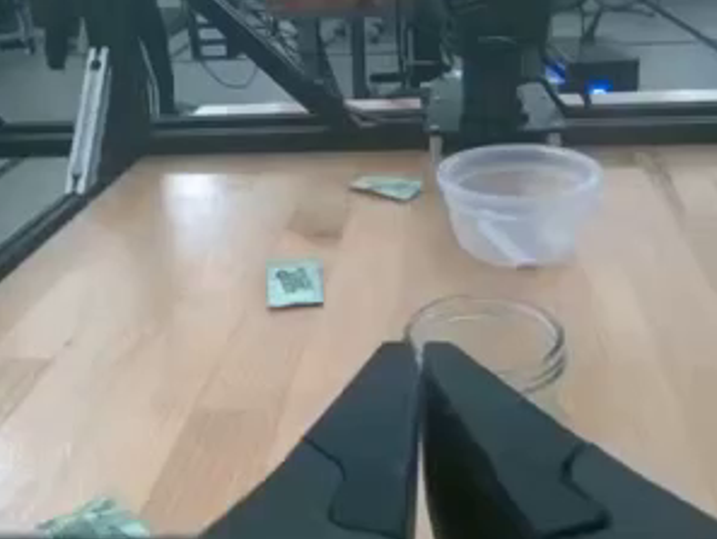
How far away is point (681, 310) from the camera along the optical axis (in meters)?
0.44

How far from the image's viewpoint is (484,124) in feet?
2.33

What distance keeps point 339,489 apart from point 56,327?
17.06 inches

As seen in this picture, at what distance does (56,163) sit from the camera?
759 mm

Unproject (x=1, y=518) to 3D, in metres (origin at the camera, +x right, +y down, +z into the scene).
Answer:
(-0.146, 0.102, 0.318)

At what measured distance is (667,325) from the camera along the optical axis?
1.405 feet

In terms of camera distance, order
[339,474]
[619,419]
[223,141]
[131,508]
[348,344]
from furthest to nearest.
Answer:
[223,141] → [348,344] → [619,419] → [131,508] → [339,474]

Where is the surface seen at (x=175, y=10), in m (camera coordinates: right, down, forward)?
(-0.174, -0.245, 0.737)

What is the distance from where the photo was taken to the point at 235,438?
0.36 meters

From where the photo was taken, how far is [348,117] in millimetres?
730

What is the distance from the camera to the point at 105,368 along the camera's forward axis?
42.0 cm

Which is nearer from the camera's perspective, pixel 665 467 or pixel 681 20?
pixel 665 467

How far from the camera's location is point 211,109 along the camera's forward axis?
0.81m

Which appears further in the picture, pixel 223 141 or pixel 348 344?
pixel 223 141

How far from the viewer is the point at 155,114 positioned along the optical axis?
776 mm

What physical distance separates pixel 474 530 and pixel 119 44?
0.72 metres

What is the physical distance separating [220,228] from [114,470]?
0.885 feet

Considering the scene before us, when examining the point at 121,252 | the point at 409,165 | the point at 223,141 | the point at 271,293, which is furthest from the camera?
the point at 223,141

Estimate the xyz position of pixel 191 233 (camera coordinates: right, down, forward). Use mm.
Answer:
(-123, -27, 578)

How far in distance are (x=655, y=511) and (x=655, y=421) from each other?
31.7 cm

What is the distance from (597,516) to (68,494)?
31.2cm

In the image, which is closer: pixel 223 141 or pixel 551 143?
pixel 551 143

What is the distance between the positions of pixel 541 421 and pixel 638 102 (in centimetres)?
74.4
